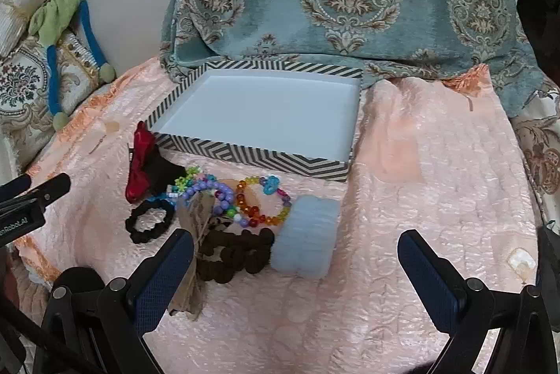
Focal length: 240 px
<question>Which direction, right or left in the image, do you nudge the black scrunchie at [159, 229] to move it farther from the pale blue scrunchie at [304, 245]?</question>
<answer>left</answer>
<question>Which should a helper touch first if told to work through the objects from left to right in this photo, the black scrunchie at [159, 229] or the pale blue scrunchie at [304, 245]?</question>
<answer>the black scrunchie</answer>
